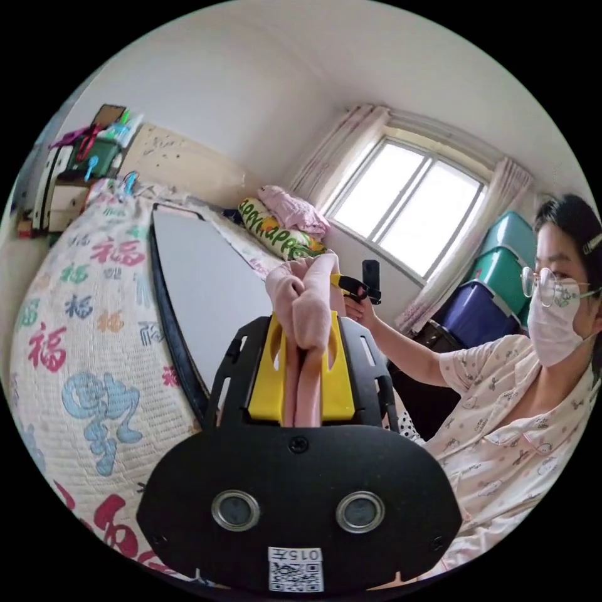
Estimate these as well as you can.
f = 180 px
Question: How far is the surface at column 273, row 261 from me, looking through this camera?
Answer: 1.54 m

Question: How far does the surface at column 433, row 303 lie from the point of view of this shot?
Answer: 1.37 m

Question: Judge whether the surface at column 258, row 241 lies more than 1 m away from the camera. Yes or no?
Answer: yes

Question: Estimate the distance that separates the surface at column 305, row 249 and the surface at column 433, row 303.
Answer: 1.41 m

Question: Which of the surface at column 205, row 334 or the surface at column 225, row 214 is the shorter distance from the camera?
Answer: the surface at column 205, row 334

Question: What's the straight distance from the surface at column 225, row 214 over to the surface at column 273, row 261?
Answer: 1.19 m

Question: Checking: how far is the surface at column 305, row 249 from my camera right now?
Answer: 1.86 m

